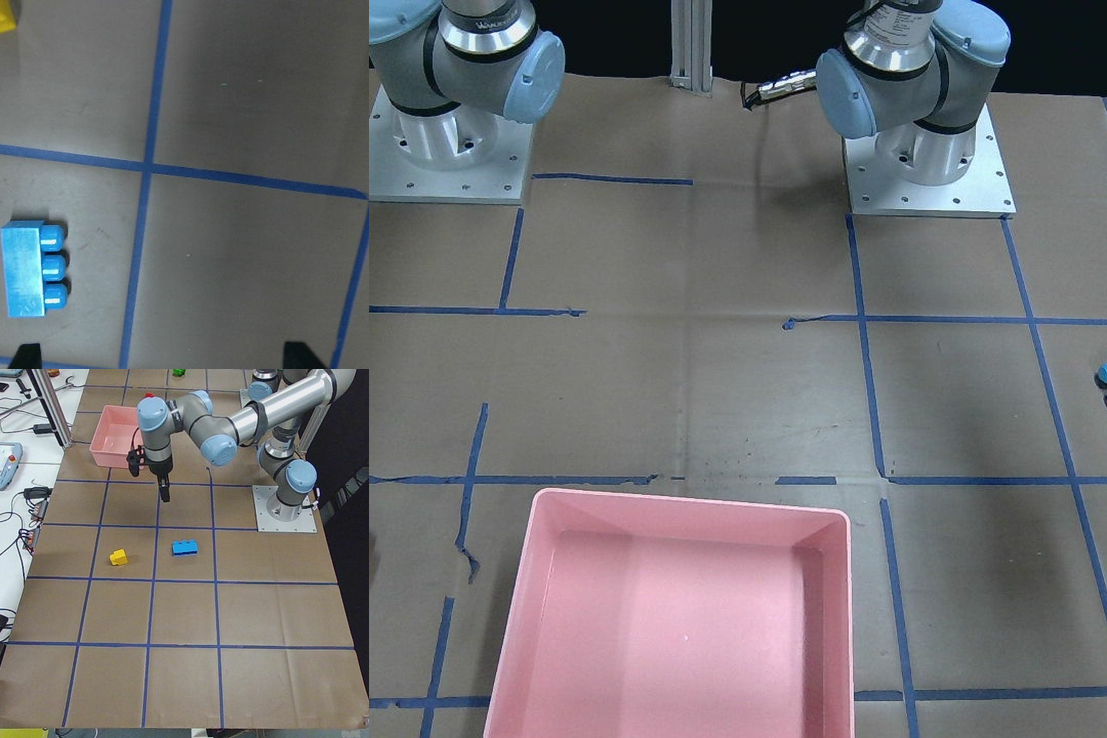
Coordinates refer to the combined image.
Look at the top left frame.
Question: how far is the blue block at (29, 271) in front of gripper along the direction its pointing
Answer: approximately 22.8 centimeters

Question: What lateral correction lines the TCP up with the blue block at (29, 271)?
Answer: 11.7 centimeters left

